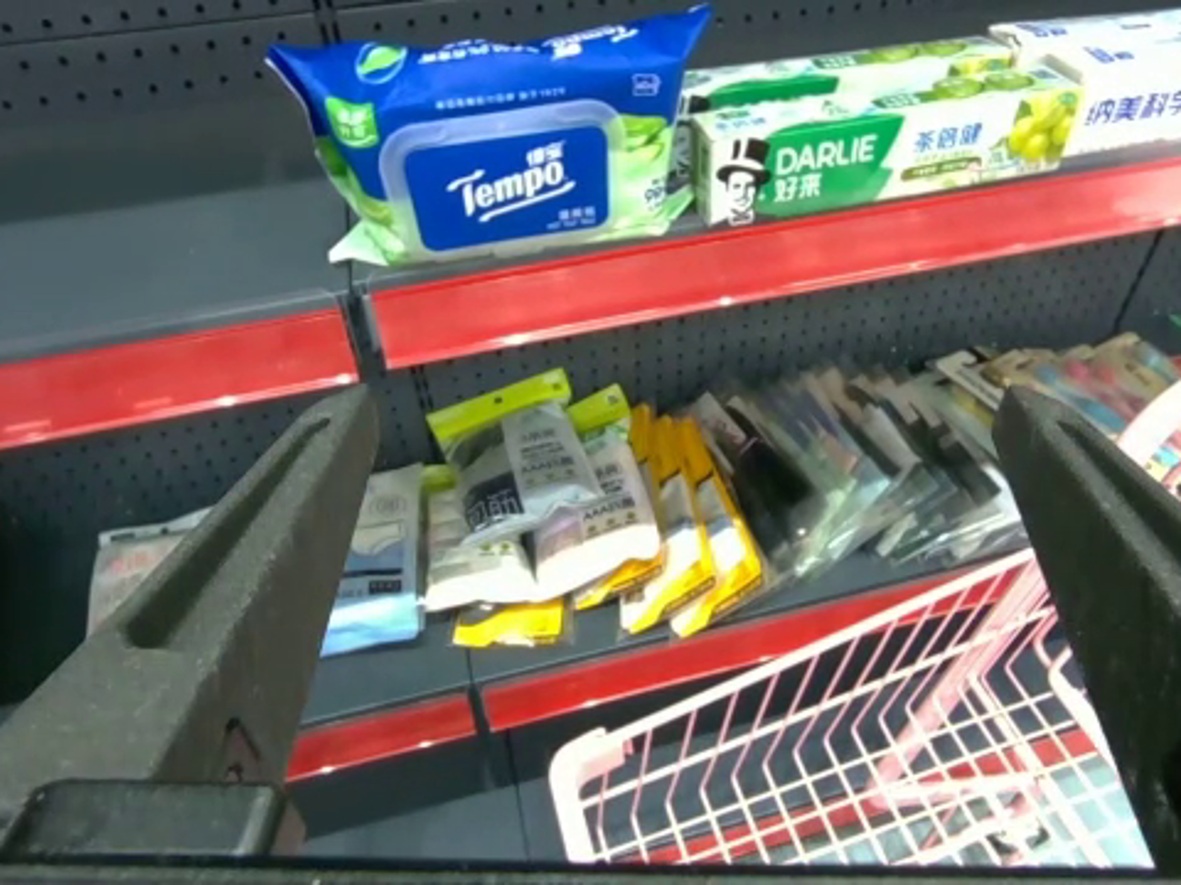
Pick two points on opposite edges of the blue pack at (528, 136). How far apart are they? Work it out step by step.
Real size ≈ 16.9 cm
Opposite edges: (317, 156), (672, 123)
Apparent size = √((672 − 317)² + (156 − 123)²) = 357 px
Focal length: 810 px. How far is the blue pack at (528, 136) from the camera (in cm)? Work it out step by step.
Depth = focal length × real size / apparent size = 810 × 16.9 / 357 = 38.3 cm
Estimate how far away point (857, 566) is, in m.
0.76
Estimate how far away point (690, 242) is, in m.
0.44
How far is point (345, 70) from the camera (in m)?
0.36
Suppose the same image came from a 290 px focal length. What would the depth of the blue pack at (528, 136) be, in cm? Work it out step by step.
Depth = focal length × real size / apparent size = 290 × 16.9 / 357 = 13.7 cm
